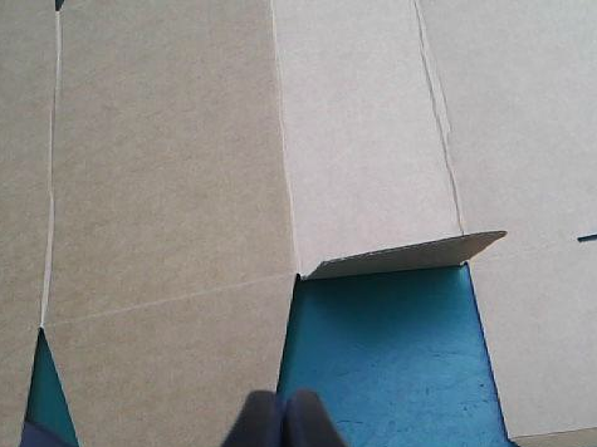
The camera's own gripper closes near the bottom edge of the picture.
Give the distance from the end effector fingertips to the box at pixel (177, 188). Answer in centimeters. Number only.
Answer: 32.2
